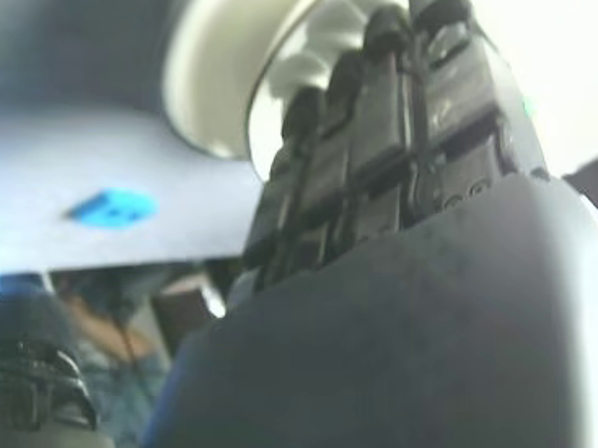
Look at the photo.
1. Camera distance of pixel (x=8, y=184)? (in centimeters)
21.4 cm
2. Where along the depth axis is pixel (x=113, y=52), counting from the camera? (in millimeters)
162 mm
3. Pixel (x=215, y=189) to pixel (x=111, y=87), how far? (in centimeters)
15.5 cm
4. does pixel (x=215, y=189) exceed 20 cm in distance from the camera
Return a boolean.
True
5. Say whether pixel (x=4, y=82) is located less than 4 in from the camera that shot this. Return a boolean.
False
